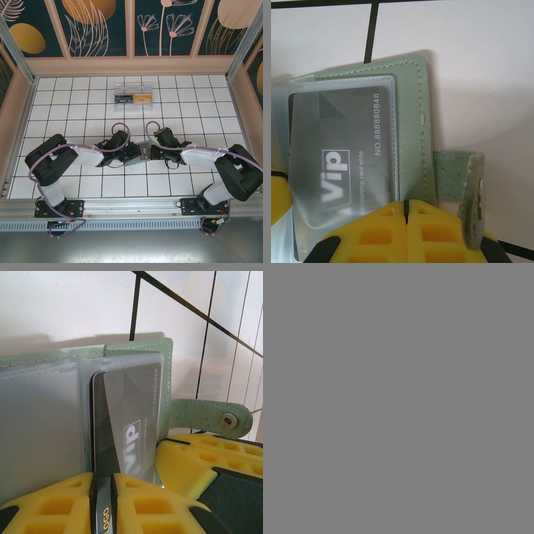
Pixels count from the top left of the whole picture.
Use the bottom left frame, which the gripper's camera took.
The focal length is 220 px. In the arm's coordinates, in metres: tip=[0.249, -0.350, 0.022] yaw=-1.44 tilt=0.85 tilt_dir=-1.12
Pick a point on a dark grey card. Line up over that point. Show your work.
Dark grey card: at (133, 414)
Where the gripper would land: (100, 481)
Gap right in the image ≈ 0.021 m
Gap up in the image ≈ 0.025 m
Image right, in the arm's axes = (cos(yaw), sin(yaw)) = (cos(-1.44), sin(-1.44)) = (0.130, -0.991)
Image up, in the arm's axes = (-sin(yaw), cos(yaw)) = (0.991, 0.130)
Move = gap right × image right + gap up × image up = 0.021 × (0.130, -0.991) + 0.025 × (0.991, 0.130) = (0.028, -0.018) m
Goal = tip + move = (0.249, -0.350) + (0.028, -0.018) = (0.277, -0.368) m
Length of the move = √(0.028² + (-0.018)²) = 0.033 m
Lined up before moving (within 0.02 m)? 0.033 ≥ 0.02, so no
